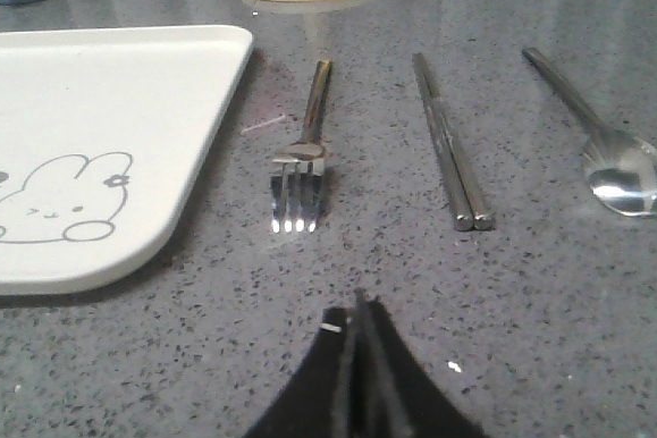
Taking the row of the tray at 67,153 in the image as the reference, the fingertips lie below it.
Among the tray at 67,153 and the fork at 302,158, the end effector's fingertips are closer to the fork.
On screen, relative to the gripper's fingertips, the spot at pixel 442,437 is lower.
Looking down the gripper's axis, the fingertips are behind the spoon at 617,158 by 15 centimetres.
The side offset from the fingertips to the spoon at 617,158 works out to 12 centimetres right.
